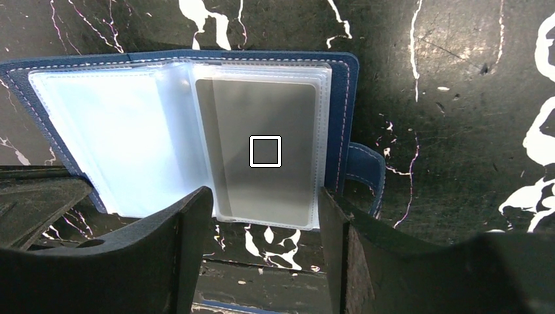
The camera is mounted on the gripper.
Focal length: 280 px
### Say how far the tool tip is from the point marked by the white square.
I estimate 2.5 centimeters.

